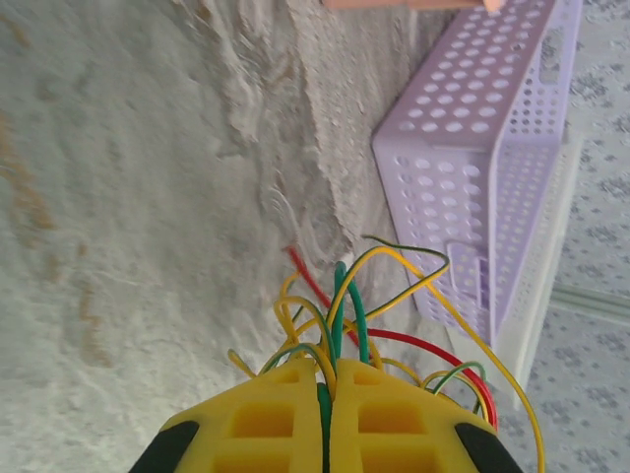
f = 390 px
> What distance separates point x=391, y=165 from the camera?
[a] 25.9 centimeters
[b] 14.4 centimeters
a
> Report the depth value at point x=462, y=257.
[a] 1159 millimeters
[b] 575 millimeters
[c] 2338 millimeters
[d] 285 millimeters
d
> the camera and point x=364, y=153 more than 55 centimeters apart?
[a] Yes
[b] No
b
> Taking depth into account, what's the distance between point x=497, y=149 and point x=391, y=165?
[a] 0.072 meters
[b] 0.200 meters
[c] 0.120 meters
a
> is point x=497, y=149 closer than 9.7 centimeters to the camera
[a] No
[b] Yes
a
